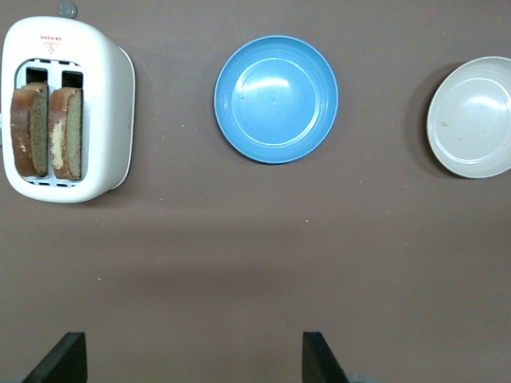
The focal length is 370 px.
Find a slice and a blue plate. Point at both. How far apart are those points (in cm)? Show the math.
Slice: at (28, 103), depth ≈ 39.0 cm
Blue plate: at (277, 86), depth ≈ 59.6 cm
Gap in the image plane ≈ 30.9 cm
Depth gap = 59.6 - 39.0 = 20.6 cm
Total distance = √(gap in the image plane² + depth gap²) = √(30.9² + 20.6²) = 37.1 cm
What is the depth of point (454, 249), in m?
0.67
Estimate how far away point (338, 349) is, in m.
0.70
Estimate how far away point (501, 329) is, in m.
0.71
